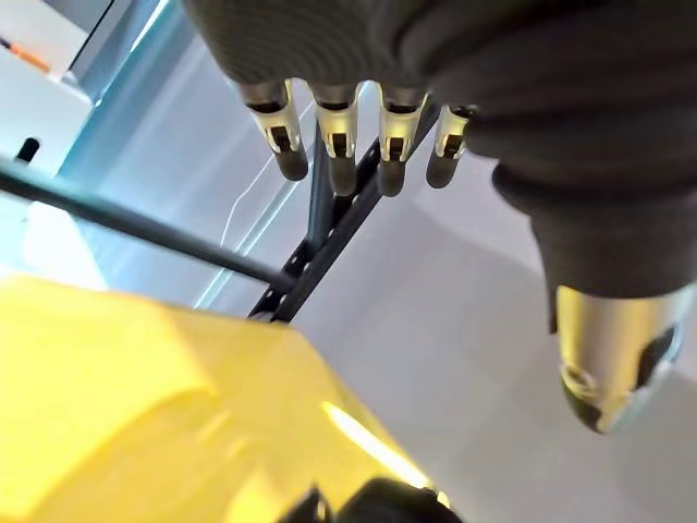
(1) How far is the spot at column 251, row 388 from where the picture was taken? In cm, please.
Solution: I'd say 22.4 cm.
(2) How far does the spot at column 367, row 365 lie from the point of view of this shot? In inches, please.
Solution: The camera is 25.6 in from the spot at column 367, row 365.
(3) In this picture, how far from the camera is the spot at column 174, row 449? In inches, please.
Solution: 6.0 in from the camera.
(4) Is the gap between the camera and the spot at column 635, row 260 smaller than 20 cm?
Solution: Yep
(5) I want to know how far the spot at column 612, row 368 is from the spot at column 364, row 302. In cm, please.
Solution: I get 57.8 cm.
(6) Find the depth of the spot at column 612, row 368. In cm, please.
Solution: 11.6 cm or so.
